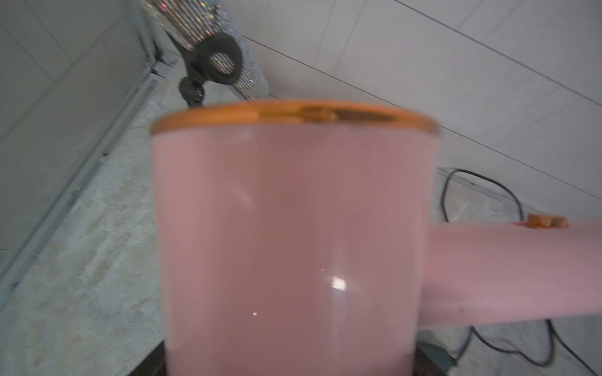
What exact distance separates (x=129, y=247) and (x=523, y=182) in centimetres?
74.3

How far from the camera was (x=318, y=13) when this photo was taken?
29.1 cm

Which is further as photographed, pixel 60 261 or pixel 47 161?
pixel 47 161

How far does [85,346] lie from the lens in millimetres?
238

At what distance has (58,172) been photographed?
309mm

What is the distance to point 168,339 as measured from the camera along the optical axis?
0.07 meters

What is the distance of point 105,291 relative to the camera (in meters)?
0.26

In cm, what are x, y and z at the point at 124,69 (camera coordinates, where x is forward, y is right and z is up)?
(35.2, -28.0, 20.2)

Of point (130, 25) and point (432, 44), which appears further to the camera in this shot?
point (130, 25)

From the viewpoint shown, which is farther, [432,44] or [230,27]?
[432,44]

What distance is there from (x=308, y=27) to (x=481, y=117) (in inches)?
12.87

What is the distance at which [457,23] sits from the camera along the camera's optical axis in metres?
0.26

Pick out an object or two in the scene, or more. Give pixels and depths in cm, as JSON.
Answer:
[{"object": "glittery silver microphone", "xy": [208, 25], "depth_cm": 13.2}]

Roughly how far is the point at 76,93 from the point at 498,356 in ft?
2.47

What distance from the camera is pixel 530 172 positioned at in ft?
1.42

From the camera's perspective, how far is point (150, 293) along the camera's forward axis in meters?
0.27

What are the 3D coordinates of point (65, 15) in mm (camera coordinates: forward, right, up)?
(255, -275, 208)

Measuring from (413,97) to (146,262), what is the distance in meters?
0.47
